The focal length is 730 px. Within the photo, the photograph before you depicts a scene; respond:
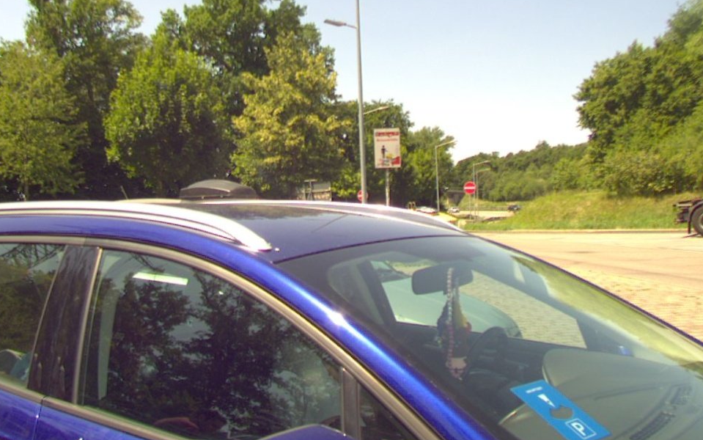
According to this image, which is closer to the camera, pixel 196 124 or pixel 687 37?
pixel 196 124

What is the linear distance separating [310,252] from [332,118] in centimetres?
2097

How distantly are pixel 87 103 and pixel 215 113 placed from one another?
56.0 feet

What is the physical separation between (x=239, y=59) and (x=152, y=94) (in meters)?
37.9

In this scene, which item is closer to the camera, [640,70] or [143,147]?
[143,147]

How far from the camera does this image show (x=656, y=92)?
4740 centimetres

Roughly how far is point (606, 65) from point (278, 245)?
54.6 m

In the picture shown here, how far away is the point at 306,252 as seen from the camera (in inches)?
99.7

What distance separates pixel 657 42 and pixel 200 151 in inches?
1338

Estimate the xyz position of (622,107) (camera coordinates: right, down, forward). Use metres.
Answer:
(16.71, -6.90, 48.60)

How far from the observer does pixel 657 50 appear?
52278 mm

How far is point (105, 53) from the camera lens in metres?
48.9

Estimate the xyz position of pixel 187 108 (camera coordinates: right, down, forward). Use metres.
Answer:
(-7.87, -5.18, 34.07)

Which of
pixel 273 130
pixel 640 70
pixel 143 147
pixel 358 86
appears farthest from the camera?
pixel 640 70

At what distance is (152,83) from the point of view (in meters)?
34.2

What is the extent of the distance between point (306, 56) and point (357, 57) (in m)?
2.79

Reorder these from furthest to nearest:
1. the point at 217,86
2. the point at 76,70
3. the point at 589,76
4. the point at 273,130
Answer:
the point at 217,86
the point at 589,76
the point at 76,70
the point at 273,130

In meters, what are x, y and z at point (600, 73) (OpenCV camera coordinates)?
(15.91, -9.29, 50.02)

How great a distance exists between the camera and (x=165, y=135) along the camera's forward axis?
33.4m

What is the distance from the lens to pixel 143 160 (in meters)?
34.5

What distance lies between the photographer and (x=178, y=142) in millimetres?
33793

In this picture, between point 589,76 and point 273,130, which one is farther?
point 589,76

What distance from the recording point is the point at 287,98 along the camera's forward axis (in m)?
23.8
